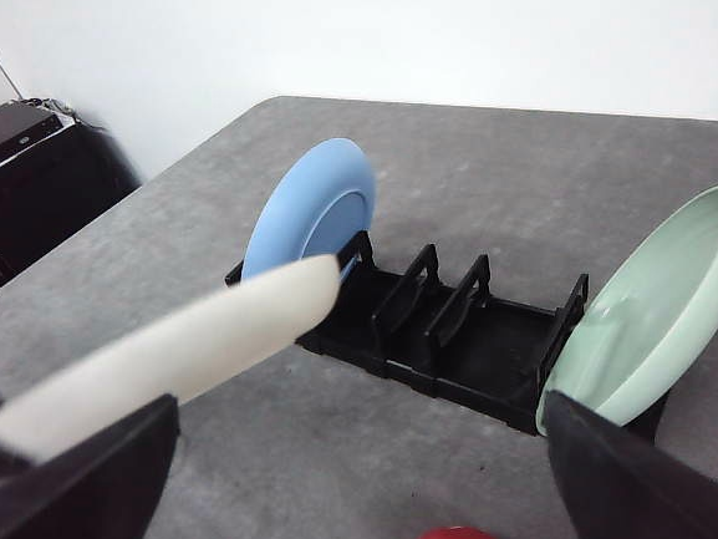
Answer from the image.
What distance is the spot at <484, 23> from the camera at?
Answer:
about 769 mm
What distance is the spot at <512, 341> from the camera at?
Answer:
about 501 mm
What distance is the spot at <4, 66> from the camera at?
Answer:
about 1881 mm
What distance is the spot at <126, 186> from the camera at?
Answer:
about 1794 mm
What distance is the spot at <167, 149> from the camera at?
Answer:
about 1558 mm
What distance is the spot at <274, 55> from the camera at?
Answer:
about 1058 mm
